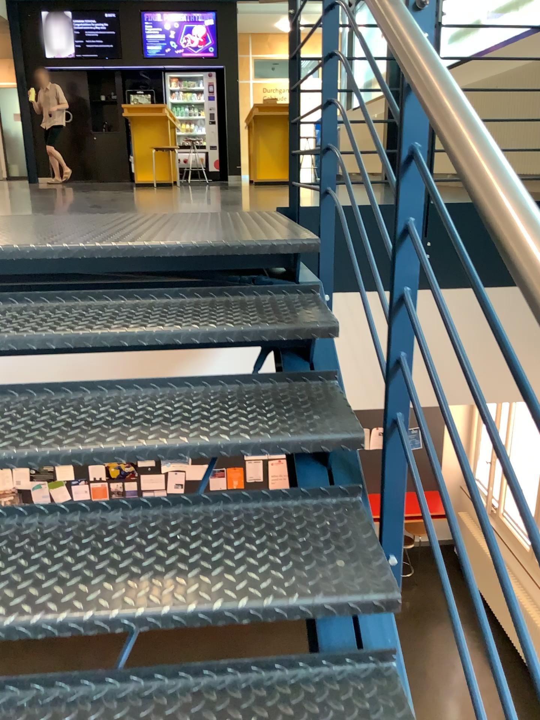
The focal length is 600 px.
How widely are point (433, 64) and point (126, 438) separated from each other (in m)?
0.93

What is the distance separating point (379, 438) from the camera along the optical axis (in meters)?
1.35

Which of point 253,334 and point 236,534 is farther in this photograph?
point 253,334

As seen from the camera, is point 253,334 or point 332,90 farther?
point 332,90

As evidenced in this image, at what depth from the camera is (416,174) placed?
110cm

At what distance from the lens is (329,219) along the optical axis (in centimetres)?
181

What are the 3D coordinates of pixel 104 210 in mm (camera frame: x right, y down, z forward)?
(-748, -640, 2719)

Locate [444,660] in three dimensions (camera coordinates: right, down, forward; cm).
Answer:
(30, 52, 101)

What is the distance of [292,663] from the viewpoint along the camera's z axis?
110 cm

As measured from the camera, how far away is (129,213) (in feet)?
8.59

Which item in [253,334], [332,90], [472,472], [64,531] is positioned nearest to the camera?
[472,472]

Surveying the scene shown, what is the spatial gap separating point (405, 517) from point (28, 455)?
81 centimetres

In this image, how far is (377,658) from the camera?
1106 millimetres

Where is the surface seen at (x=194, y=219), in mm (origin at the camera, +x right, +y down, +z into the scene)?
(-290, -514, 2320)

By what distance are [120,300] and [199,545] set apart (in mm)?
810

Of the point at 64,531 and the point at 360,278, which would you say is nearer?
the point at 64,531

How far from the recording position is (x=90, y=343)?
59.3 inches

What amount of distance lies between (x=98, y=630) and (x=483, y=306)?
82 centimetres

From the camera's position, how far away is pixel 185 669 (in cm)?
109

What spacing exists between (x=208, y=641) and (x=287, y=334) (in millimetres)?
731

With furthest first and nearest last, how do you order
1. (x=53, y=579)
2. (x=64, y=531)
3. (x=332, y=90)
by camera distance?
(x=332, y=90) > (x=64, y=531) > (x=53, y=579)

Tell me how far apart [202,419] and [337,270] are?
619 mm

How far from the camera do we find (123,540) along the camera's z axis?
3.94 ft
